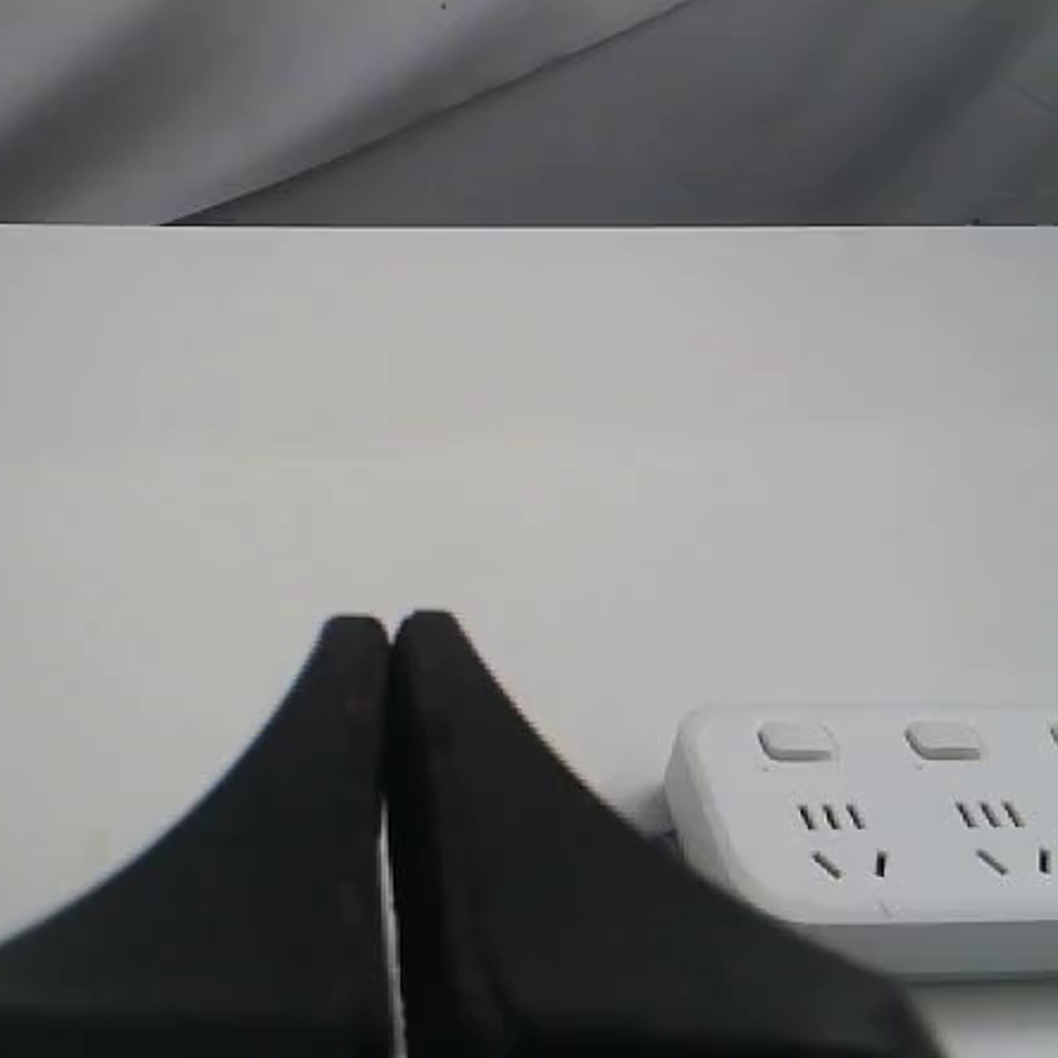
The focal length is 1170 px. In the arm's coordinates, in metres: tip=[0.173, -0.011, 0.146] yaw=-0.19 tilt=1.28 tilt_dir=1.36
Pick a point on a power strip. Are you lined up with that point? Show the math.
Power strip: pixel (937, 842)
Going straight down, the gripper lands: below the image
Gap right in the image: about 0.145 m
Gap up in the image: about 0.098 m
Image right, in the arm's axes = (cos(yaw), sin(yaw)) = (cos(-0.19), sin(-0.19)) = (0.982, -0.189)
Image up, in the arm's axes = (-sin(yaw), cos(yaw)) = (0.189, 0.982)
Move = gap right * image right + gap up * image up = 0.145 * (0.982, -0.189) + 0.098 * (0.189, 0.982) = (0.161, 0.069) m
New position = tip + move = (0.173, -0.011) + (0.161, 0.069) = (0.334, 0.058) m
Distance to move = sqrt(0.161^2 + 0.069^2) = 0.175 m
Lined up (within 0.02 m)? 0.175 >= 0.02, so no
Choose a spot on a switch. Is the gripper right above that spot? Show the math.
Switch: pixel (937, 737)
Going straight down, the gripper lands: below the image
Gap right in the image: about 0.161 m
Gap up in the image: about 0.134 m
Image right, in the arm's axes = (cos(yaw), sin(yaw)) = (cos(-0.19), sin(-0.19)) = (0.982, -0.189)
Image up, in the arm's axes = (-sin(yaw), cos(yaw)) = (0.189, 0.982)
Move = gap right * image right + gap up * image up = 0.161 * (0.982, -0.189) + 0.134 * (0.189, 0.982) = (0.183, 0.101) m
New position = tip + move = (0.173, -0.011) + (0.183, 0.101) = (0.356, 0.090) m
Distance to move = sqrt(0.183^2 + 0.101^2) = 0.209 m
Lined up (within 0.02 m)? 0.209 >= 0.02, so no
